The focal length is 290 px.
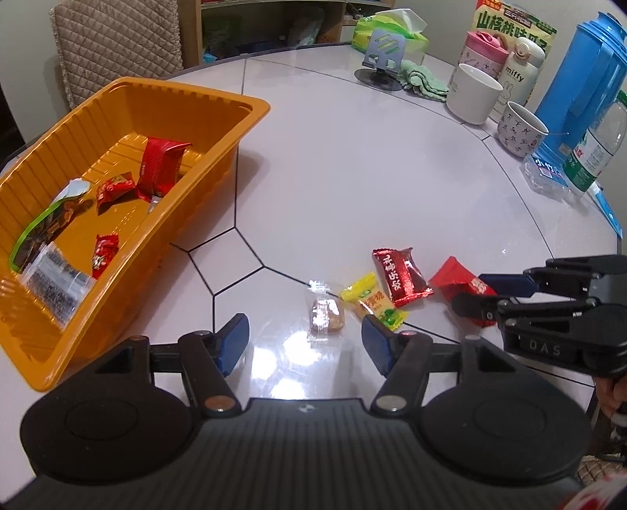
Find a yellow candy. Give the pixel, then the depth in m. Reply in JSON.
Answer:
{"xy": [372, 300], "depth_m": 0.203}

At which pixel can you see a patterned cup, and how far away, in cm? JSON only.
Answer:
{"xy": [519, 133], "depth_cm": 34.3}

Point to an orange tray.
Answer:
(220,165)

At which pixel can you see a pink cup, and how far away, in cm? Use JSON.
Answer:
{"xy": [486, 49], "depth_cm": 36.4}

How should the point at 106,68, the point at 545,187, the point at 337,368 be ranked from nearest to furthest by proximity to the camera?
1. the point at 337,368
2. the point at 545,187
3. the point at 106,68

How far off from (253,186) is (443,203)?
198mm

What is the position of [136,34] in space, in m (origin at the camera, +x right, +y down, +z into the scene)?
(-0.556, -0.698, 0.637)

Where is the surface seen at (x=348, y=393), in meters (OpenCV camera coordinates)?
(0.028, 0.097, 0.178)

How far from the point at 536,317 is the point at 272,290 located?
0.597 ft

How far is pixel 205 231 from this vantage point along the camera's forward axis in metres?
0.234

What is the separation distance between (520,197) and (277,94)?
1.222 ft

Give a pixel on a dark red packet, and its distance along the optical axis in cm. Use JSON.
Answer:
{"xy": [400, 276], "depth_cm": 21.7}

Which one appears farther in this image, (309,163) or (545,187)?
(545,187)

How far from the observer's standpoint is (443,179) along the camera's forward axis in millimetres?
312

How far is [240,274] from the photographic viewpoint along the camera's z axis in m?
0.217

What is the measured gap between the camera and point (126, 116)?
27.6cm

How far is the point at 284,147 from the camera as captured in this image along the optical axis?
0.305m

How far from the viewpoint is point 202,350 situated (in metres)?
0.086

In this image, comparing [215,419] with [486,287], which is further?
[486,287]

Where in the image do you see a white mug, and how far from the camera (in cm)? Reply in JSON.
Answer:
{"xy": [472, 93], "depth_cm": 36.1}

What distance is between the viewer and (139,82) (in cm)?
24.8

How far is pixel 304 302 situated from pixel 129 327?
13.4cm

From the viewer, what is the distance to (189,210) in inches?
8.87
